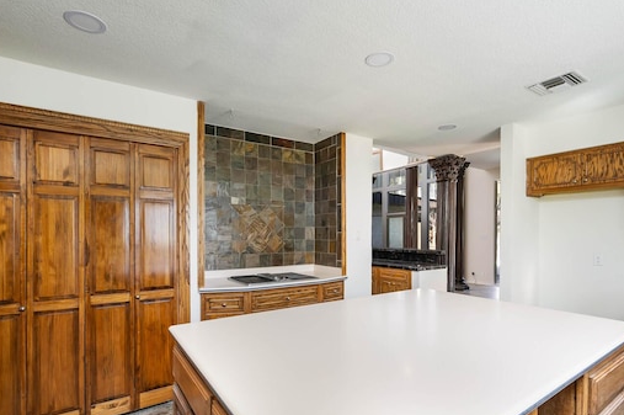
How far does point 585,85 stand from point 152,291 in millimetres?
3645

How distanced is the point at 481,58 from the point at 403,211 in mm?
5282

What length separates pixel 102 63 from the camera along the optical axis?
229 centimetres

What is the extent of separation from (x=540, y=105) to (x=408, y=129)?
4.04 ft

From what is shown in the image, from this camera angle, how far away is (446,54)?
2.16 m

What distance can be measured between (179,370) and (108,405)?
5.21ft

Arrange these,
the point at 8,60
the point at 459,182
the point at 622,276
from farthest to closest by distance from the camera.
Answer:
the point at 459,182
the point at 622,276
the point at 8,60

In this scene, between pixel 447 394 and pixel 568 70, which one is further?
pixel 568 70

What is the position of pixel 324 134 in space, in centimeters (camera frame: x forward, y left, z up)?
(396, -15, 83)

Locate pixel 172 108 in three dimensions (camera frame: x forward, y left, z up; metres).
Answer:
(2.82, 1.13, 0.79)

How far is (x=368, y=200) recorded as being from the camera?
13.1 ft

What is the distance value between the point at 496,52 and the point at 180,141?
236 cm

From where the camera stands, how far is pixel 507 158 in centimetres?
351

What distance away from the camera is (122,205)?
255 cm

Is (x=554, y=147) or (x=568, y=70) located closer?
(x=568, y=70)

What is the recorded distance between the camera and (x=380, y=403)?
2.59ft

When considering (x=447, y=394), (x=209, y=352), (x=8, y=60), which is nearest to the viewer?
(x=447, y=394)

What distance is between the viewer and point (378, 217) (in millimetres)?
7655

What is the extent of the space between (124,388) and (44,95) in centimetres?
213

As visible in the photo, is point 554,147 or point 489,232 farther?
point 489,232

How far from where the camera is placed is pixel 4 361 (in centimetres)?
209

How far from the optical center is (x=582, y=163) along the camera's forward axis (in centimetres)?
312

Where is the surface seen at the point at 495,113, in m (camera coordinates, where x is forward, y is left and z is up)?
(3.21, -1.73, 0.87)
